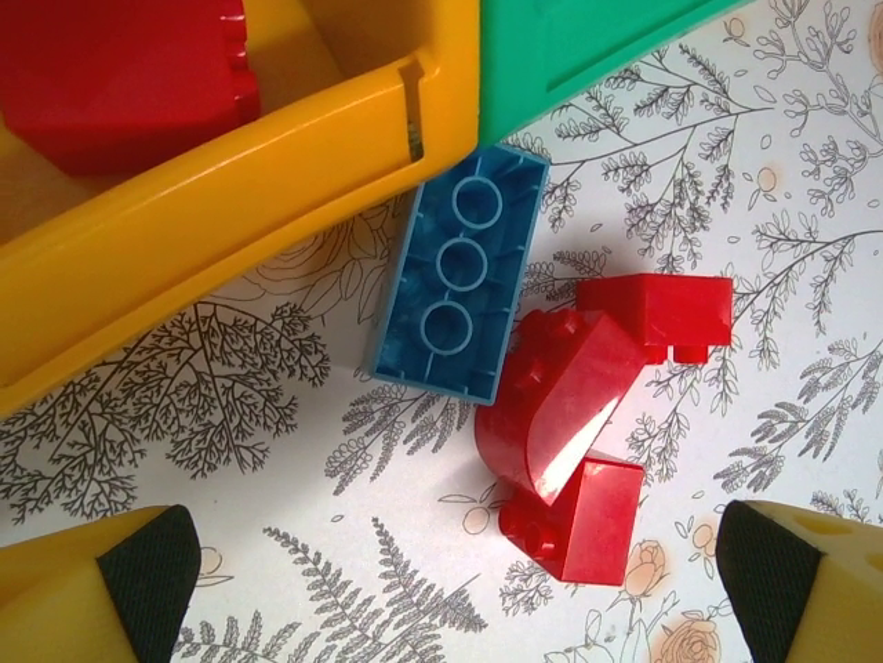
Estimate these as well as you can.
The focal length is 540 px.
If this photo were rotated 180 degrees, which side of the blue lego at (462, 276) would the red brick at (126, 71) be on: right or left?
Right.
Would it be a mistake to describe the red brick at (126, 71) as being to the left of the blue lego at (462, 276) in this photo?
No.
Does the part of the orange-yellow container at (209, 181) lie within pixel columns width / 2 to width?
No.
